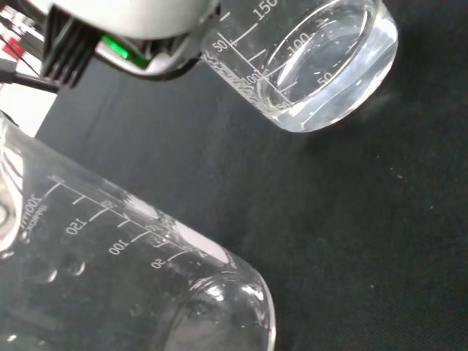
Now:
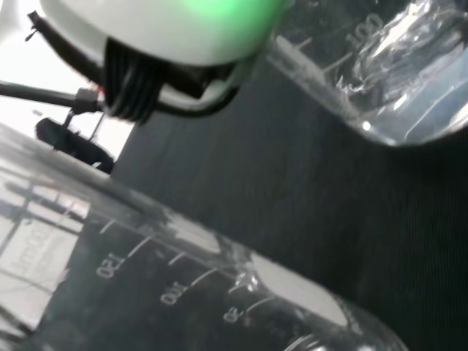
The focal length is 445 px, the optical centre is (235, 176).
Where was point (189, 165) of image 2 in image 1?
[117, 145]
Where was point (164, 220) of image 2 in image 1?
[123, 198]
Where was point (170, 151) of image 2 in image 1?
[98, 129]
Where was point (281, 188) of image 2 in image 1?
[199, 176]
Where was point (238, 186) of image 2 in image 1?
[164, 171]
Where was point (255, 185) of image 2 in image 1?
[178, 171]
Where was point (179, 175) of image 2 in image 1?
[107, 153]
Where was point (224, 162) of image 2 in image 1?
[152, 148]
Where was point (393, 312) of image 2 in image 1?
[266, 269]
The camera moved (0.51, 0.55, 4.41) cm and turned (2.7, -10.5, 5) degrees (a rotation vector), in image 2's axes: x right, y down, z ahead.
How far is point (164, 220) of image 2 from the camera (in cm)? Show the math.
In image 1: (123, 198)
Lens distortion: small
Corrected for the turn = (123, 198) rotated by (-2.7, 10.5, -5) degrees = (210, 224)
Parallax in x = 210 - 164 = 46 px
Pixels from centre = 210 - 235 = -25 px
Depth = (focal length × move right - pixels from centre × move ahead) / parallax = (445 × 0.51 - (-25) × 4.41) / 46 = (226.95 - (-110.25)) / 46 = 337.2 / 46 = 7.3 cm
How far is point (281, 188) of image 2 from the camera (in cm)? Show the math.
In image 1: (199, 176)
Lens distortion: small
Corrected for the turn = (199, 176) rotated by (-2.7, 10.5, -5) degrees = (282, 197)
Parallax in y = 197 - 188 = 9 px, too small to triangulate
Depth ≈ 18.1 cm
